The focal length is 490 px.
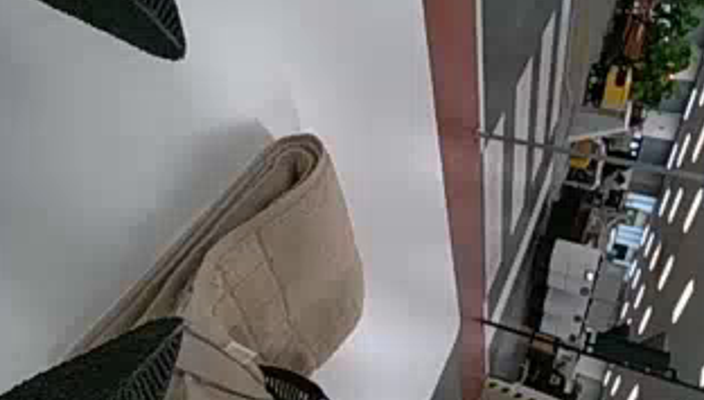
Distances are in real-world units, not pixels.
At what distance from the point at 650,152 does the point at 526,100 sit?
238.11 inches

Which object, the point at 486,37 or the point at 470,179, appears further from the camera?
the point at 470,179

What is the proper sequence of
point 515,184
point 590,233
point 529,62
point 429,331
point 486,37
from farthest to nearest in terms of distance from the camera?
point 590,233 > point 515,184 > point 529,62 > point 486,37 > point 429,331

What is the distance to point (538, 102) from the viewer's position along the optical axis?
17.379ft

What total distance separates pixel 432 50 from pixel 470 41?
0.613 m

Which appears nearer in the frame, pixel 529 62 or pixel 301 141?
pixel 301 141

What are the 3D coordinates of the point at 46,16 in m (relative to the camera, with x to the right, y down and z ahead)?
(-0.127, -0.077, 0.208)

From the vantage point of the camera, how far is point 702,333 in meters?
6.075

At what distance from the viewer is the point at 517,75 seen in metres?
4.252

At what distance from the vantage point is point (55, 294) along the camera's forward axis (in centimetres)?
24.2

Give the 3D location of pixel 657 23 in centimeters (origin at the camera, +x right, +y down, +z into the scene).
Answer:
(589.2, -339.5, 891.9)

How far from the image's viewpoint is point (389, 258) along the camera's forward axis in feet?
1.955

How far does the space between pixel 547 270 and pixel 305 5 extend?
334.91 inches

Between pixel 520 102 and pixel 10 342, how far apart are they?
15.605ft

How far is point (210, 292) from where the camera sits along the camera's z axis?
299 mm

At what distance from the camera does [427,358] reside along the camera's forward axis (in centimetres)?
85.3

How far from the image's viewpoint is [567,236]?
27.197 ft

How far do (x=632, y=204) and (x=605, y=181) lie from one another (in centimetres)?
91.9

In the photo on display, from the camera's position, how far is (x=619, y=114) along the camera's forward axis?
7.069 metres

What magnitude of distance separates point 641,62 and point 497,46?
21.992 feet

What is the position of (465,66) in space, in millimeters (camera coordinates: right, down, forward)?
(743, -867, 3116)

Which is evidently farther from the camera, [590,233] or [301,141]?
[590,233]

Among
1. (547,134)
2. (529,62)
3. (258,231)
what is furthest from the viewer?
(547,134)
